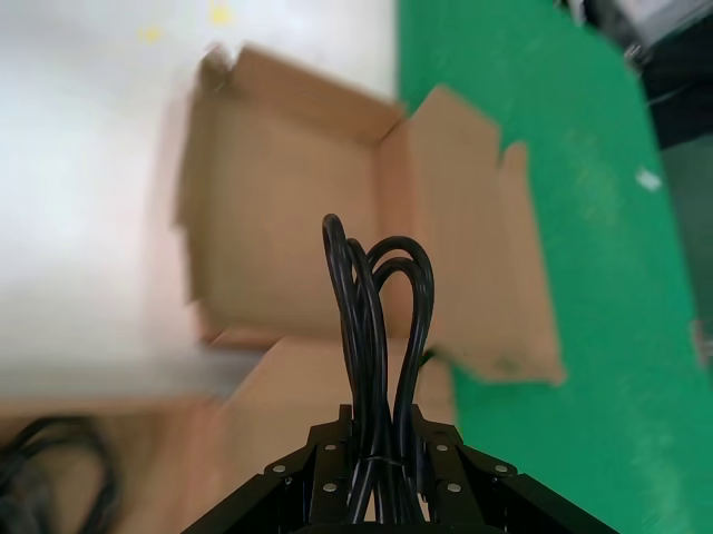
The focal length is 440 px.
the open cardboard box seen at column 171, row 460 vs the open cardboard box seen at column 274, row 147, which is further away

open cardboard box seen at column 274, row 147

